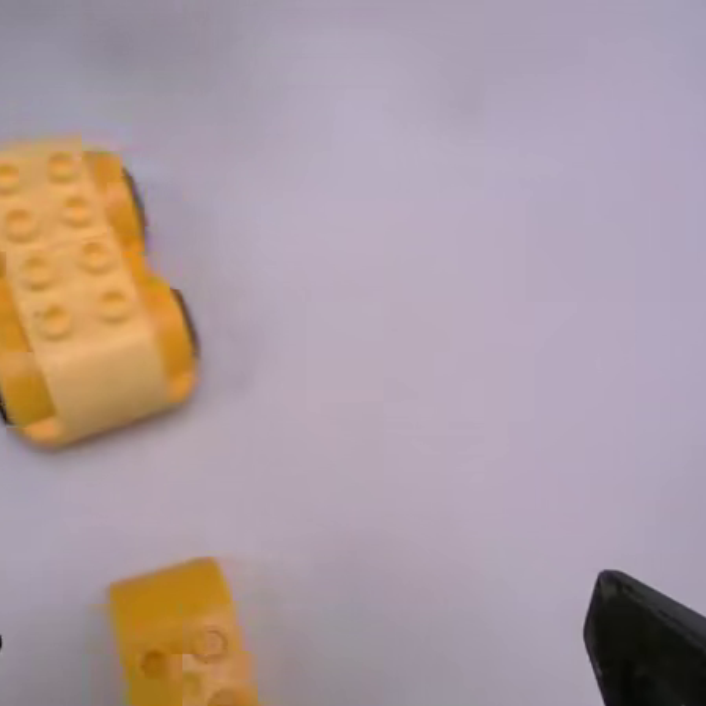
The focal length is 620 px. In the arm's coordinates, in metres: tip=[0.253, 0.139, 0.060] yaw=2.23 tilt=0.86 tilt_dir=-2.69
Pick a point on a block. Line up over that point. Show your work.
Block: at (186, 661)
Where the gripper would land: (226, 620)
Gap right in the image ≈ -0.010 m
Gap up in the image ≈ -0.010 m
Image right, in the arm's axes = (cos(yaw), sin(yaw)) = (cos(2.23), sin(2.23)) = (-0.612, 0.790)
Image up, in the arm's axes = (-sin(yaw), cos(yaw)) = (-0.790, -0.612)
Move = gap right × image right + gap up × image up = -0.010 × (-0.612, 0.790) + (-0.010) × (-0.790, -0.612) = (0.014, -0.002) m
New position = tip + move = (0.253, 0.139) + (0.014, -0.002) = (0.267, 0.137) m
Length of the move = √(0.014² + (-0.002)²) = 0.014 m
Lined up before moving (within 0.02 m)? 0.014 < 0.02, so yes
